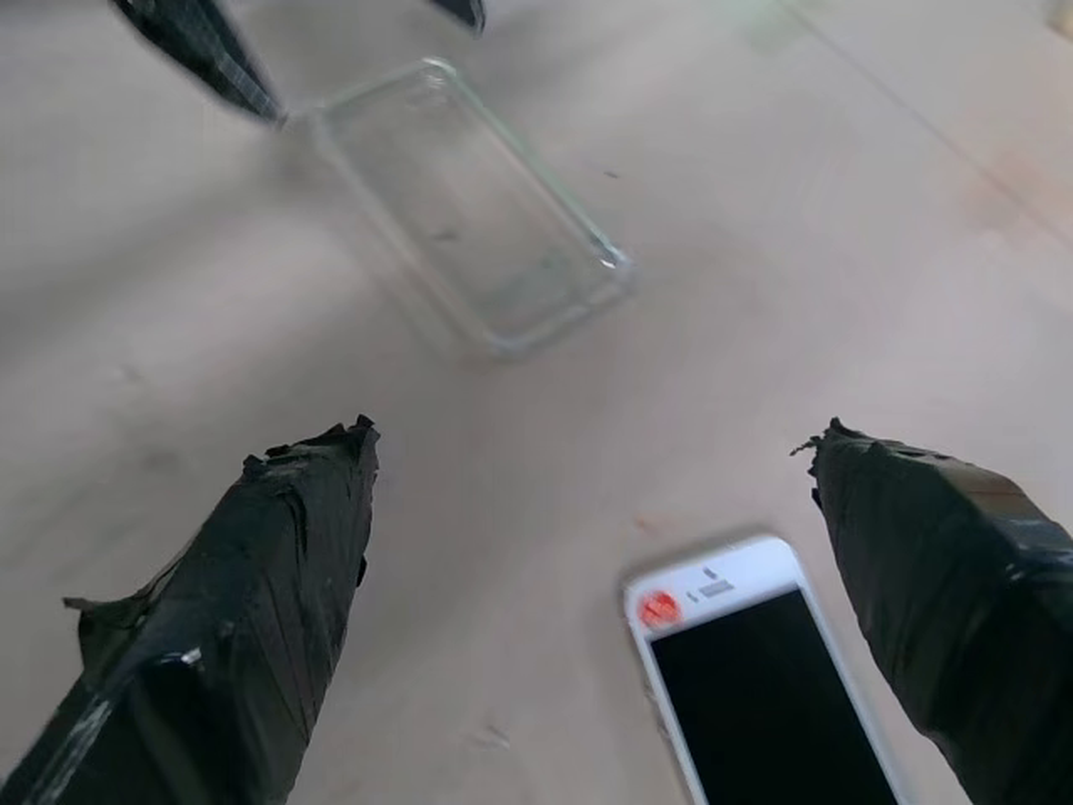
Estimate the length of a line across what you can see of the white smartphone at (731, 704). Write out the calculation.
Real span: about 5.3 cm
Edge pixels: (667, 730), (841, 660)
Span in the image = sqrt((841 - 667)^2 + (730 - 660)^2) = 188 px
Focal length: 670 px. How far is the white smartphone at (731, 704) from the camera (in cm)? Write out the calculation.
Distance from the camera = focal length * real span / span in the image = 670 * 5.3 / 188 = 18.9 cm
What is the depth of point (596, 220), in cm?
23.9
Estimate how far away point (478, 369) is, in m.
0.21
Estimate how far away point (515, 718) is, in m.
0.17
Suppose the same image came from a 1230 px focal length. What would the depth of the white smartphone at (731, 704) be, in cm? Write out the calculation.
Distance from the camera = focal length * real span / span in the image = 1230 * 5.3 / 188 = 34.7 cm
